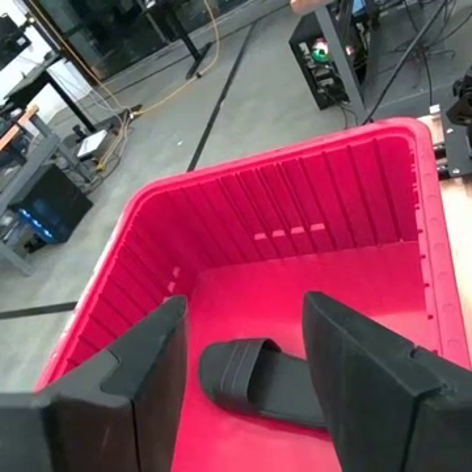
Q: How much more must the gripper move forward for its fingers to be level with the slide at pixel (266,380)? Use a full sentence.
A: The forward offset of the slide at pixel (266,380) from the gripper's fingertips along the approach axis is 30.7 cm.
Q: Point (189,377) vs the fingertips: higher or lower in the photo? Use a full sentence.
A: In the photo, point (189,377) appears lower than the fingertips.
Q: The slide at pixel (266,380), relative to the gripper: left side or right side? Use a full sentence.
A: Relative to the end effector, the slide at pixel (266,380) falls on the right.
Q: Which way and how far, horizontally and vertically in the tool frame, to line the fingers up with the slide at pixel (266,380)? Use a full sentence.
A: The gripper should go 5.4 cm to the right and 26.4 cm down.
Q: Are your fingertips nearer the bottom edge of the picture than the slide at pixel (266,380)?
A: No.
